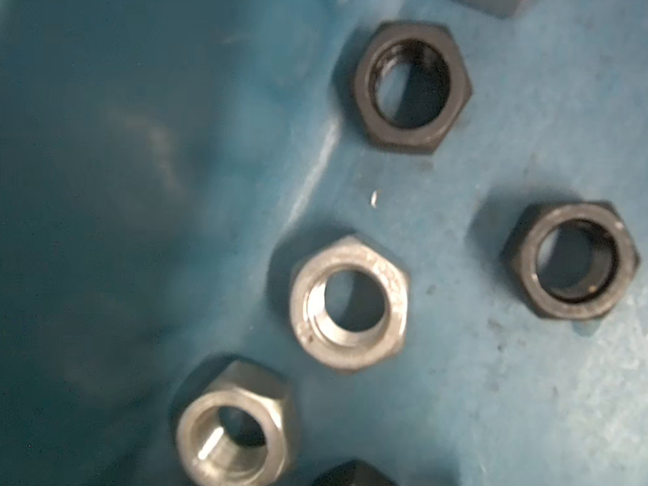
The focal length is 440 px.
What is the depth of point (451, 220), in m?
0.089
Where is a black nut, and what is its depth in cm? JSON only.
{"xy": [405, 41], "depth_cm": 8.0}
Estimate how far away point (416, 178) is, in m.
0.089
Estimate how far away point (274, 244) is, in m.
0.093
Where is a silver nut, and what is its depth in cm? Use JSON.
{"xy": [344, 350], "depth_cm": 9.0}
